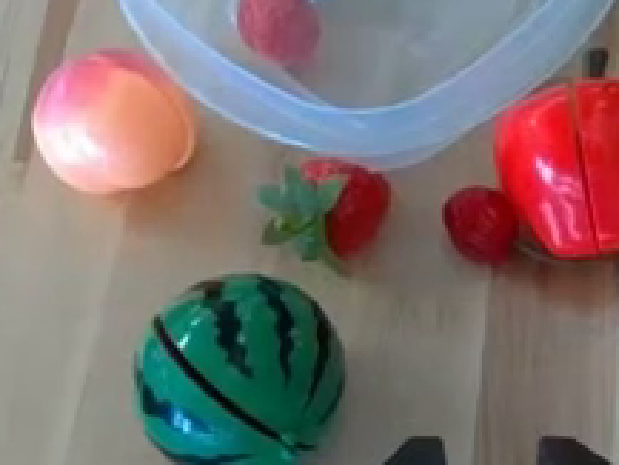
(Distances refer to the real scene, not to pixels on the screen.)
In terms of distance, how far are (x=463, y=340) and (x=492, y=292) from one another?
2.0 centimetres

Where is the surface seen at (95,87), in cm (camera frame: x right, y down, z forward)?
(-7.0, -4.7, 32.4)

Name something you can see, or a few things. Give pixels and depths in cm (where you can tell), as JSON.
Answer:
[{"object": "strawberry", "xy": [332, 209], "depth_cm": 30.7}, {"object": "striped green ball", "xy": [241, 375], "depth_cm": 25.2}, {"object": "clear tub", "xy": [138, 12]}, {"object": "peach-coloured ball", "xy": [112, 121], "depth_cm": 32.4}]

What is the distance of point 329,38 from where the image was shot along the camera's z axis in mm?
370

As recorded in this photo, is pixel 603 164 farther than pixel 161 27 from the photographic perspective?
No

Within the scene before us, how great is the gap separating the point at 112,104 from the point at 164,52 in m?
0.06

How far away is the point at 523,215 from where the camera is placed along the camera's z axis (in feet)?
0.97

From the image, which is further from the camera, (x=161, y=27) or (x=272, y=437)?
(x=161, y=27)

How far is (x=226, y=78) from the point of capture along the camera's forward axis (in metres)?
0.36

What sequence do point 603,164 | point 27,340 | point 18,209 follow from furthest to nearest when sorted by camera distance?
point 18,209
point 27,340
point 603,164

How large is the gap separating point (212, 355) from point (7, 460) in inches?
4.14

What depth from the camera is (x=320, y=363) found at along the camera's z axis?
0.27 metres

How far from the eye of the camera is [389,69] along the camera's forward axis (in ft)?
1.17

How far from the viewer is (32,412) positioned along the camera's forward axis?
321mm

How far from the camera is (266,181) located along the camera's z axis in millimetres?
346

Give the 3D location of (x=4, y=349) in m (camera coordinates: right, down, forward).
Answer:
(-0.105, 0.042, 0.334)

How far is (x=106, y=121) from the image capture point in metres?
0.32

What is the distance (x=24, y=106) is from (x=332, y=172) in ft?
0.46
